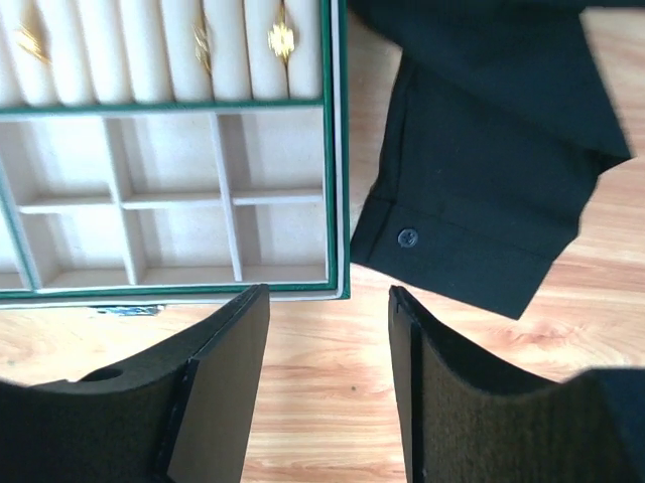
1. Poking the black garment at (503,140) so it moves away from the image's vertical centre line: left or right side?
Left
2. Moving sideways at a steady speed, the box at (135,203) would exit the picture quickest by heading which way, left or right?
Left
